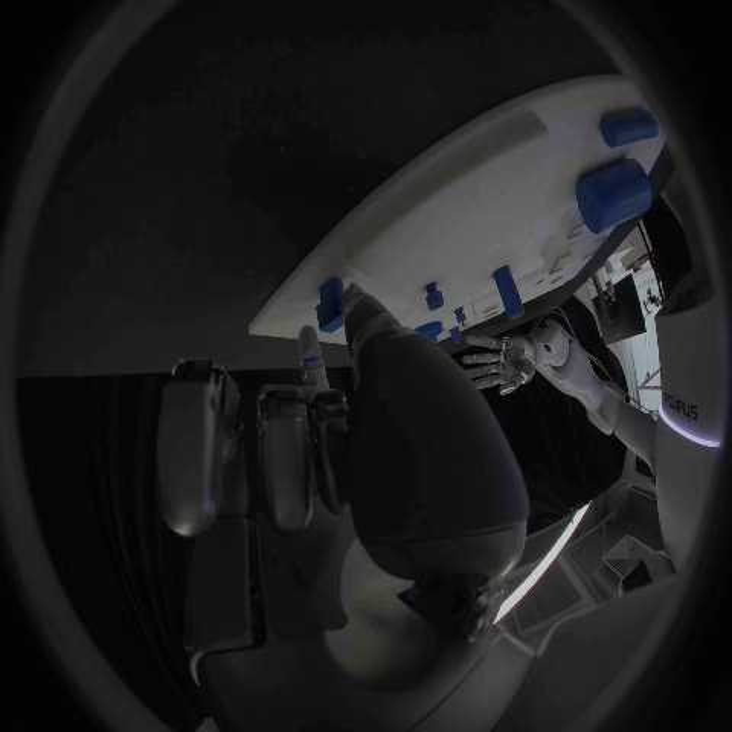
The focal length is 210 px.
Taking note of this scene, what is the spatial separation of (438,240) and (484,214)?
2.9 centimetres

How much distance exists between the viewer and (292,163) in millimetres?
66

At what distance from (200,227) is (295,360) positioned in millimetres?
218

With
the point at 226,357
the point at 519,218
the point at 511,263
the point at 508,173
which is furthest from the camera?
the point at 226,357

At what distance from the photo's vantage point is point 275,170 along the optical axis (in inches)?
2.59

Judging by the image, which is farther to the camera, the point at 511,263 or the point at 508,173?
the point at 511,263

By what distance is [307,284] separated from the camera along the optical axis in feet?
0.435

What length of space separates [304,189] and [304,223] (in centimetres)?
1.9

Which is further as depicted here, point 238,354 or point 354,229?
point 238,354

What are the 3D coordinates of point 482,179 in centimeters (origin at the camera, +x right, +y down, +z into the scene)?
(5.3, -6.6, 6.6)

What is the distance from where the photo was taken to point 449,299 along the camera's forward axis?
18.5cm

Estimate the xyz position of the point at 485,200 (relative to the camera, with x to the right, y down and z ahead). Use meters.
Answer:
(0.061, -0.065, 0.077)

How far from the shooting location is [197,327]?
5.42 inches

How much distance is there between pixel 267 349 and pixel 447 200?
8.54 inches

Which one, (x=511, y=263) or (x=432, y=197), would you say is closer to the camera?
(x=432, y=197)

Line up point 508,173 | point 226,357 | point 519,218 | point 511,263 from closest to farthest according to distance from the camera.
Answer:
1. point 508,173
2. point 519,218
3. point 511,263
4. point 226,357

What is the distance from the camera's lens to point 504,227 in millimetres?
98

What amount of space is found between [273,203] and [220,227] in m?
0.029

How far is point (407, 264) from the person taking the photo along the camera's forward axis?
11.8 centimetres

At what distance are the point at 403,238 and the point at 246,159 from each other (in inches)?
3.08

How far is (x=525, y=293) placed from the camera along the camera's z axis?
25.5 centimetres

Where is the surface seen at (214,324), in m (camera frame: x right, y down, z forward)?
(-0.124, -0.028, 0.144)

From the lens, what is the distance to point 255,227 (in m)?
0.088
